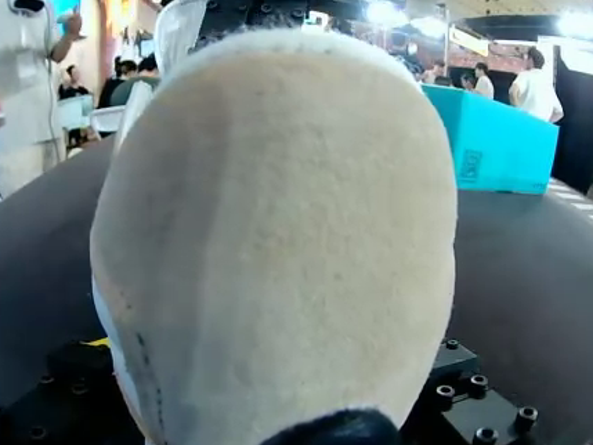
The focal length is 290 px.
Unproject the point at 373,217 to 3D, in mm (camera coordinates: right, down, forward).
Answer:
(12, -1, 46)

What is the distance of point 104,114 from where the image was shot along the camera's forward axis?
137.4cm

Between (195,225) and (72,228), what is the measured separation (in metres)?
0.259

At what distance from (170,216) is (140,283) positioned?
0.014 meters

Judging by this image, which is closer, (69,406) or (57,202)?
(69,406)

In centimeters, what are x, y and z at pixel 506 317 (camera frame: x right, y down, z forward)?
(14.5, 6.3, 15.2)

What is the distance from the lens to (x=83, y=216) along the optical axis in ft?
0.780

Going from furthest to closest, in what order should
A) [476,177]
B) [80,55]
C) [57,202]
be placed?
[80,55], [476,177], [57,202]

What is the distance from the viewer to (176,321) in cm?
4.2

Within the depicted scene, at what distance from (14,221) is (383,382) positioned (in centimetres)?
37.3

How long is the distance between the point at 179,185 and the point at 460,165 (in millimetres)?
411

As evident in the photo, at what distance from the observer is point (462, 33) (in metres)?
3.932

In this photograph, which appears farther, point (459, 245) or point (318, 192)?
point (459, 245)

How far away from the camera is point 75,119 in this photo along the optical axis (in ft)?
6.227

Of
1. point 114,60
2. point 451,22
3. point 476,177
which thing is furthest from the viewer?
point 451,22

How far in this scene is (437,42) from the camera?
400.0 cm

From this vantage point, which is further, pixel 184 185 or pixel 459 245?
pixel 459 245

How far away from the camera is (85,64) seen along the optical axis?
2.747 m

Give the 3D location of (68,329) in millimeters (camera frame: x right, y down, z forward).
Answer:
(-126, 61, 118)

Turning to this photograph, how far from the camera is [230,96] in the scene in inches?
1.69

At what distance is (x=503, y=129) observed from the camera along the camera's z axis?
34.4 centimetres

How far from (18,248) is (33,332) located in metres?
0.128

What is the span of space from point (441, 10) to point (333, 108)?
6.089 meters
